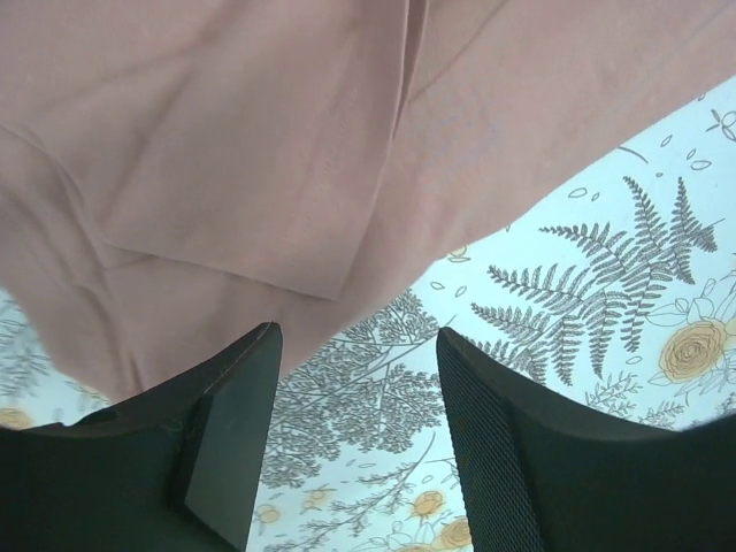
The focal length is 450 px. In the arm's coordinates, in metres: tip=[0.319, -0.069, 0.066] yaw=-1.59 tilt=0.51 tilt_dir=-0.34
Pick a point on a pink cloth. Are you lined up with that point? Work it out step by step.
Pink cloth: at (221, 166)
Going straight down, the gripper lands at: (336, 277)
Offset right in the image ≈ -0.043 m
Offset up in the image ≈ 0.047 m
Image right, in the arm's axes = (cos(yaw), sin(yaw)) = (cos(-1.59), sin(-1.59)) = (-0.019, -1.000)
Image up, in the arm's axes = (-sin(yaw), cos(yaw)) = (1.000, -0.019)
Move = offset right × image right + offset up × image up = -0.043 × (-0.019, -1.000) + 0.047 × (1.000, -0.019) = (0.048, 0.042) m
New position = tip + move = (0.319, -0.069) + (0.048, 0.042) = (0.367, -0.027) m
Length of the move = √(0.048² + 0.042²) = 0.064 m
Lined up (within 0.02 m)? 0.064 ≥ 0.02, so no
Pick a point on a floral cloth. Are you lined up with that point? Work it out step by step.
Floral cloth: at (602, 298)
Going straight down, the gripper lands at: (336, 277)
Offset right in the image ≈ 0.133 m
Offset up in the image ≈ -0.021 m
Image right, in the arm's axes = (cos(yaw), sin(yaw)) = (cos(-1.59), sin(-1.59)) = (-0.019, -1.000)
Image up, in the arm's axes = (-sin(yaw), cos(yaw)) = (1.000, -0.019)
Move = offset right × image right + offset up × image up = 0.133 × (-0.019, -1.000) + (-0.021) × (1.000, -0.019) = (-0.024, -0.133) m
New position = tip + move = (0.319, -0.069) + (-0.024, -0.133) = (0.295, -0.202) m
Length of the move = √((-0.024)² + (-0.133)²) = 0.135 m
Lined up (within 0.02 m)? 0.135 ≥ 0.02, so no
